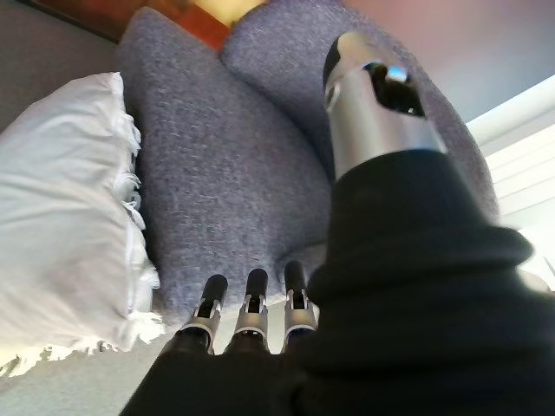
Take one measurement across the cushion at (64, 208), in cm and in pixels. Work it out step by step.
Physical size ~ 33.0 cm
Endpoints: (50, 95), (83, 352)
Size in pixels = sqrt((83 - 50)**2 + (352 - 95)**2) = 259 px
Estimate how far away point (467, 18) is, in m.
0.780
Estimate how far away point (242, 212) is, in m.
0.425
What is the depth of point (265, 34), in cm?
58.9
